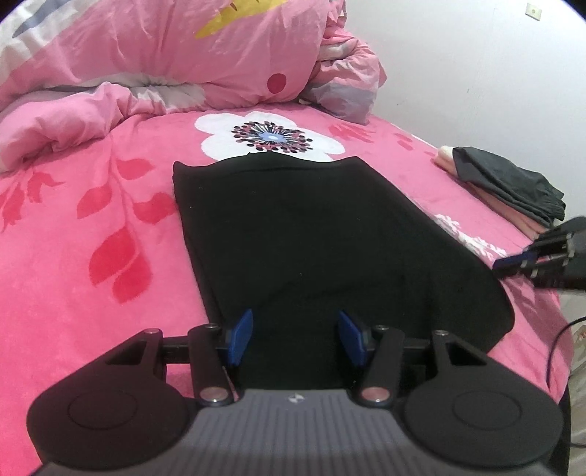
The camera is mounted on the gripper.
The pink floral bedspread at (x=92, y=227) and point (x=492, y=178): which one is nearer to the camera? The pink floral bedspread at (x=92, y=227), I think.
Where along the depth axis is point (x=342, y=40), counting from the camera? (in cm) Roughly 48.1 cm from the viewpoint.
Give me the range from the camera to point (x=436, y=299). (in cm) Roughly 18.4 cm.
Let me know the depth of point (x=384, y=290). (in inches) Its depth is about 7.2 in.
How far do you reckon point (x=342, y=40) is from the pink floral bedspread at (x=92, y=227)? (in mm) About 612 mm.
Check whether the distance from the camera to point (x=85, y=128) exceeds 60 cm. no
